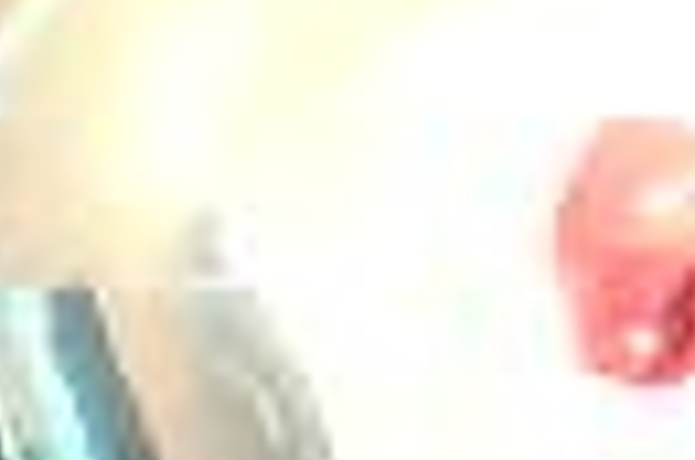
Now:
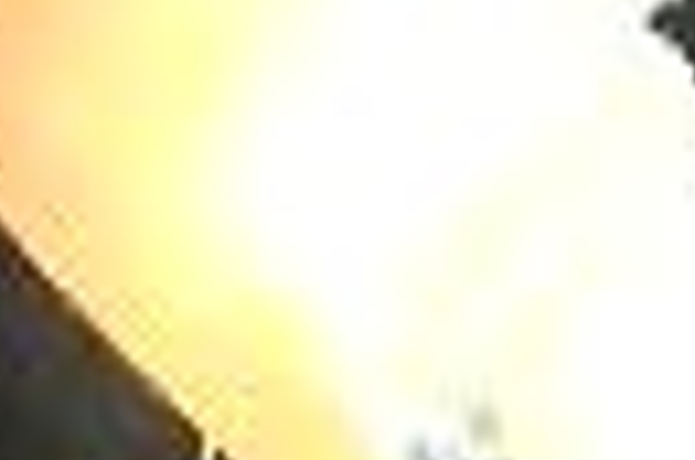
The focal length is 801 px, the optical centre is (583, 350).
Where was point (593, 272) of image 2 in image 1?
[226, 156]
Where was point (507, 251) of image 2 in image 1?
[113, 141]
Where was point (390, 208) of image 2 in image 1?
out of view
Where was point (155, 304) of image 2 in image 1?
out of view
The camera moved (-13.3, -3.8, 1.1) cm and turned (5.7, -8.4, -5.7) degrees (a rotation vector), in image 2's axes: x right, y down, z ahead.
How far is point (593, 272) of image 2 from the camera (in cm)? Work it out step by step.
Match in image 1: (226, 156)
Lens distortion: too large to triangulate
Estimated depth ≈ 44.7 cm
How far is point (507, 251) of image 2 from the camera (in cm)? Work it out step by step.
Match in image 1: (113, 141)
Lens distortion: too large to triangulate
Estimated depth ≈ 38.7 cm
